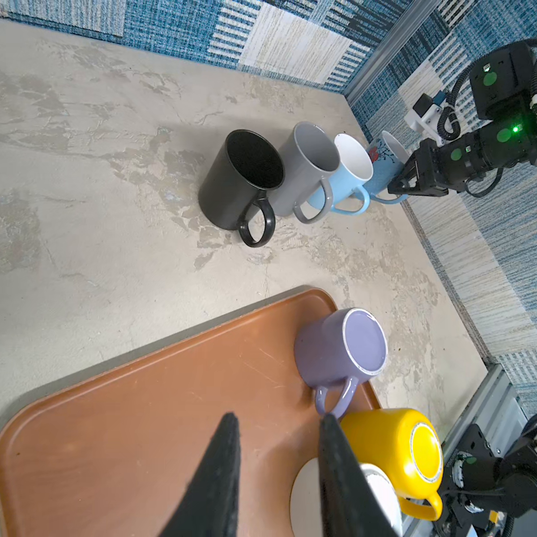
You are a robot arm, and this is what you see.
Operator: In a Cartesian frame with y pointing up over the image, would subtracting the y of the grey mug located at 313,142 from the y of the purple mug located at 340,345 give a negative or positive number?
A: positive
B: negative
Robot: B
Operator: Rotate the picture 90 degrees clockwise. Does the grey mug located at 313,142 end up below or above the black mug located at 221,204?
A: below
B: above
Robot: A
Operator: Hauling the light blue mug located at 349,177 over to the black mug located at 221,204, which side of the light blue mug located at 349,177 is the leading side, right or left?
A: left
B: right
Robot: A
